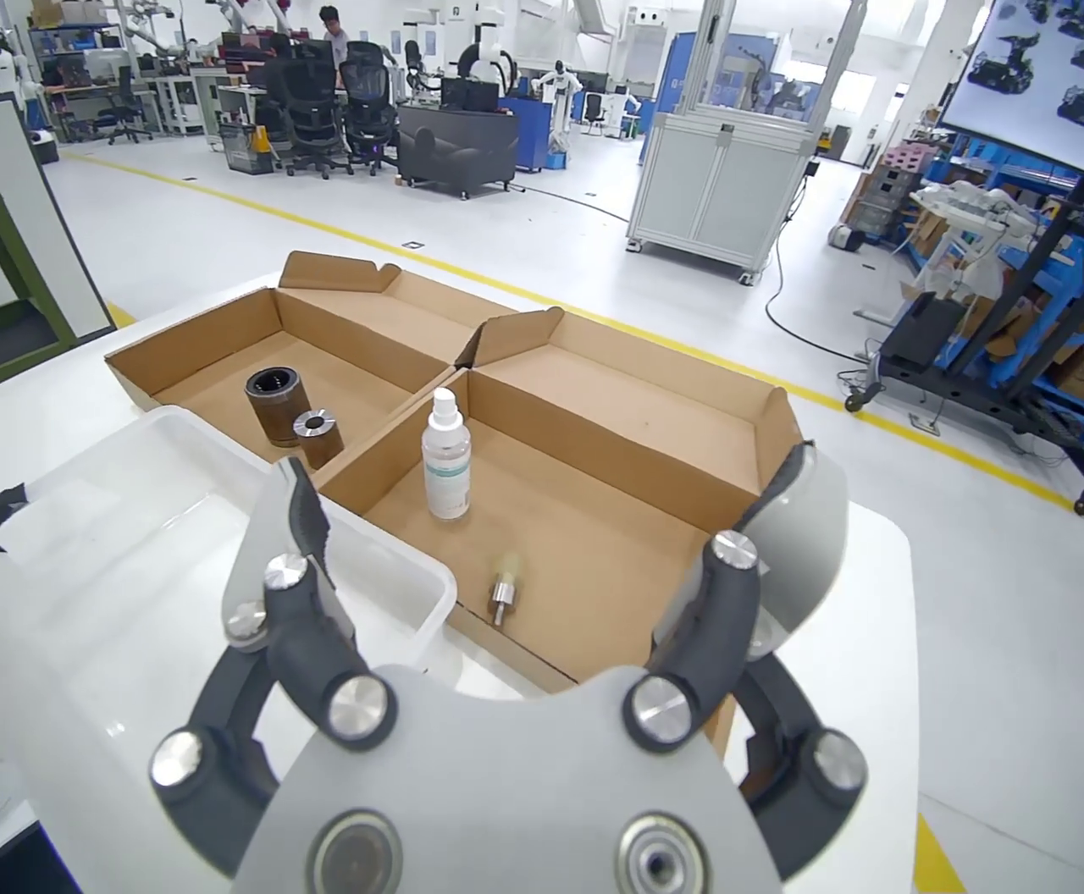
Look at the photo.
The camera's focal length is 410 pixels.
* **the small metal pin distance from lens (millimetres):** 321
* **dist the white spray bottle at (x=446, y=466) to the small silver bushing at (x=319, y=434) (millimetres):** 141
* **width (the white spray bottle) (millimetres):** 38
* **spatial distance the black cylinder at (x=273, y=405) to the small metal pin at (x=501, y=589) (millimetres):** 281
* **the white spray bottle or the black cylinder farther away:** black cylinder
